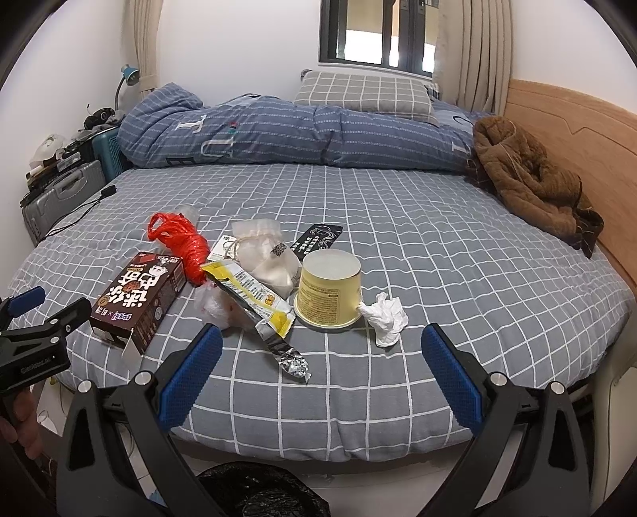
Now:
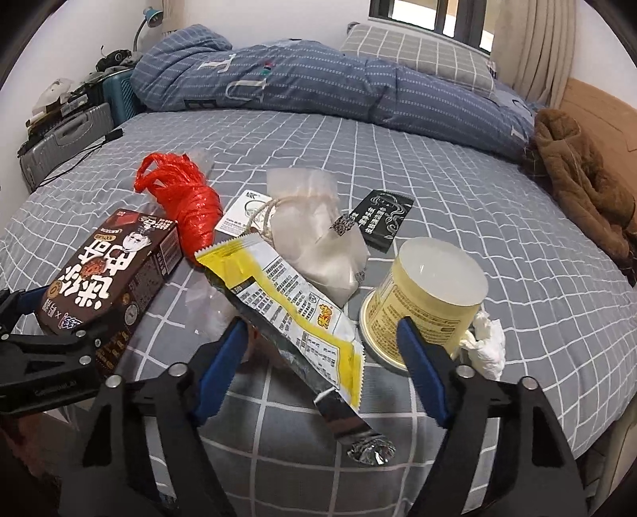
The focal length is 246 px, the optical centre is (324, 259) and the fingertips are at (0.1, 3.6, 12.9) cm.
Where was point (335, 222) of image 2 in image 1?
[273, 248]
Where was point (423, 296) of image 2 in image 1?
[312, 278]
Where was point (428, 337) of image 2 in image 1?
[324, 302]
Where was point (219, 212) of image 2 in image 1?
[208, 250]
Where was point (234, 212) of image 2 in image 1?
[217, 249]
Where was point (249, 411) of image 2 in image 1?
[230, 355]
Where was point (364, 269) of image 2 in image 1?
[297, 275]
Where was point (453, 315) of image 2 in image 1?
[332, 286]
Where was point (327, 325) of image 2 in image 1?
[271, 304]
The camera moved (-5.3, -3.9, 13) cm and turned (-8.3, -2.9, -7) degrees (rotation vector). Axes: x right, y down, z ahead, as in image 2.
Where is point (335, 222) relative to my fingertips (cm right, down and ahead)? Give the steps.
Match in image 1: (273, 248)
Lens distortion: small
Corrected for the turn = (273, 248) rotated by (8.3, 2.9, 7) degrees = (289, 207)
Disparity in x = 289 - 335 = -46 px
Pixels from centre = 289 - 324 = -35 px
Depth = (focal length · move right - pixels from centre · move ahead) / disparity = (246 · (-5.3) - (-35) · 13) / (-46) = (-1303.8 - (-455)) / (-46) = -848.8 / (-46) = 18.5 cm
Right of the camera = (x - centre x) · depth / focal length = (335 - 324) · 18.5 / 246 = 0.8 cm
Down from the camera = (y - centre y) · depth / focal length = (222 - 259) · 18.5 / 246 = -2.8 cm
From the fingertips = (right, down, depth) - fingertips = (0.8, -2.8, 18.5) - (0.1, 3.6, 12.9) = (0.7, -6.4, 5.6) cm
Between the fingers? no
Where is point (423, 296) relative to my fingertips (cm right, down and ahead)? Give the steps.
Match in image 1: (312, 278)
Lens distortion: small
Corrected for the turn = (312, 278) rotated by (8.3, 2.9, 7) degrees = (324, 242)
Disparity in x = 324 - 423 = -99 px
Pixels from centre = 324 - 324 = 0 px
Depth = (focal length · move right - pixels from centre · move ahead) / disparity = (246 · (-5.3) - 0 · 13) / (-99) = (-1303.8 - 0) / (-99) = -1303.8 / (-99) = 13.2 cm
Right of the camera ≈ 5.6 cm
Down from the camera ≈ 2.1 cm
From the fingertips = (right, down, depth) - fingertips = (5.6, 2.1, 13.2) - (0.1, 3.6, 12.9) = (5.5, -1.5, 0.3) cm
Between the fingers? no
